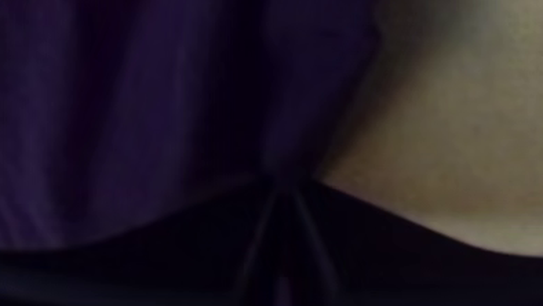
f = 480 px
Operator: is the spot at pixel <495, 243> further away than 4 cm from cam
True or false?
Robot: True.
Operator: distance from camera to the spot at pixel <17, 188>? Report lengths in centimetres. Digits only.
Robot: 16.6
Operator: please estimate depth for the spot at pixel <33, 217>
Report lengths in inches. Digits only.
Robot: 6.5
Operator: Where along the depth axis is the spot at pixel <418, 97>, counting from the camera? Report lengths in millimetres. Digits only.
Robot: 95
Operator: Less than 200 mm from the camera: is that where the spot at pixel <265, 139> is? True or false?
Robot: True.
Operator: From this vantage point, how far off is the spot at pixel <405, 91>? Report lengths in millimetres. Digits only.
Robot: 96
